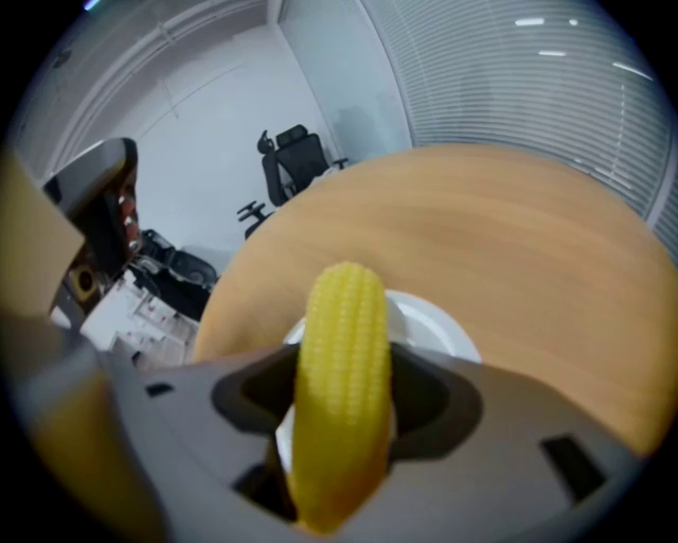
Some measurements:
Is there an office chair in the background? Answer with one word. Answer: Yes
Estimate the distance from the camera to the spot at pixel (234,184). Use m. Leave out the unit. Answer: 1.47
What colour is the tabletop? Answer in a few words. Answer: Light brown
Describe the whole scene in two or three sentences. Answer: A gripper holds a yellow corn cob upright over a white plate on a light brown wooden table. Behind the table are a black office chair, a pale wall and a glass partition with blinds. Some cluttered items and part of another device can be seen on the left.
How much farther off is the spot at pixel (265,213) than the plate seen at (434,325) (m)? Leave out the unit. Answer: 1.66
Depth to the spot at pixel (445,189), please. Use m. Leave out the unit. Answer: 0.24
